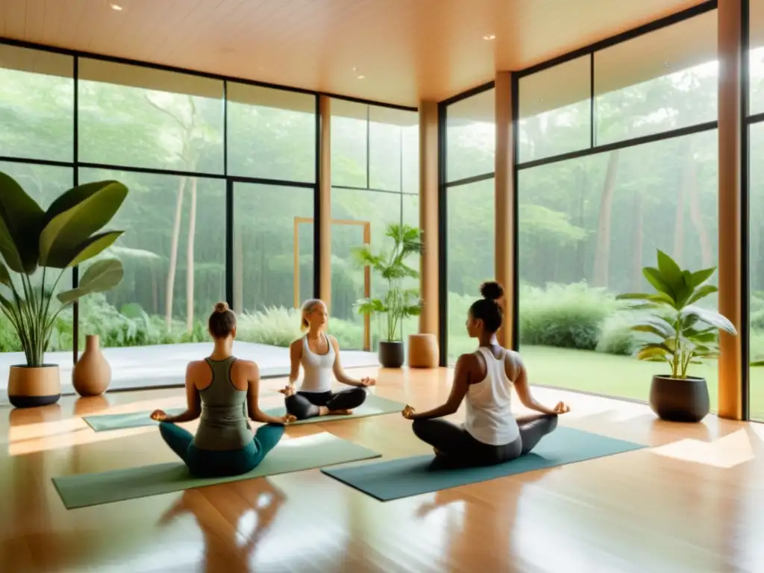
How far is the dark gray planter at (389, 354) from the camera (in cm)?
804.7
